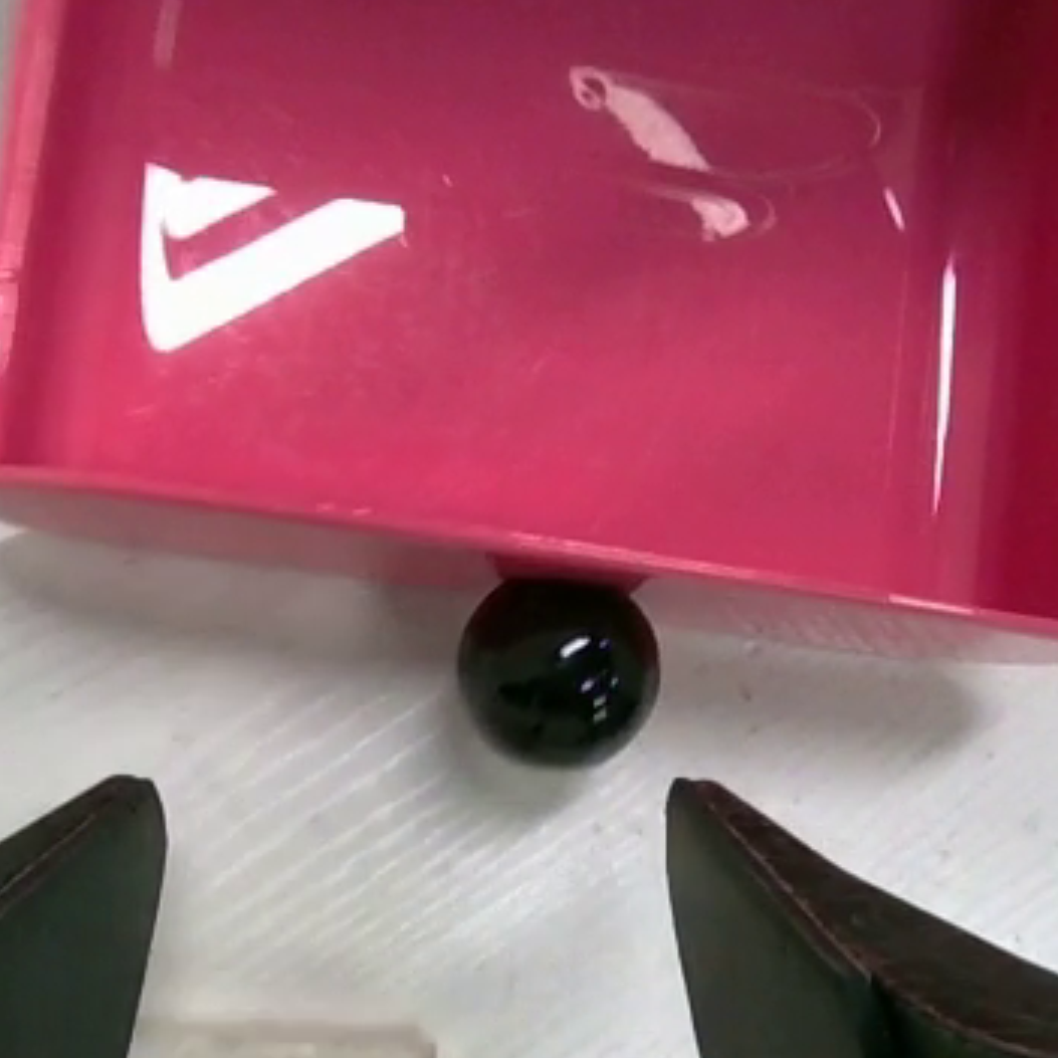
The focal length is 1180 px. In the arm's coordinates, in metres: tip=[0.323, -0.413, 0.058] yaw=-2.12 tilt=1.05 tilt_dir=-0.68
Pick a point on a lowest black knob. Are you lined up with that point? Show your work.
Lowest black knob: at (559, 673)
Going straight down, the gripper lands at: (363, 811)
Offset right in the picture: about 0.024 m
Offset up in the picture: about 0.019 m
Picture right, in the arm's axes = (cos(yaw), sin(yaw)) = (cos(-2.12), sin(-2.12)) = (-0.522, -0.853)
Picture up, in the arm's axes = (-sin(yaw), cos(yaw)) = (0.853, -0.522)
Move = offset right * picture right + offset up * picture up = 0.024 * (-0.522, -0.853) + 0.019 * (0.853, -0.522) = (0.004, -0.030) m
New position = tip + move = (0.323, -0.413) + (0.004, -0.030) = (0.327, -0.443) m
Length of the move = sqrt(0.004^2 + (-0.030)^2) = 0.030 m
Lined up (within 0.02 m)? 0.030 >= 0.02, so no
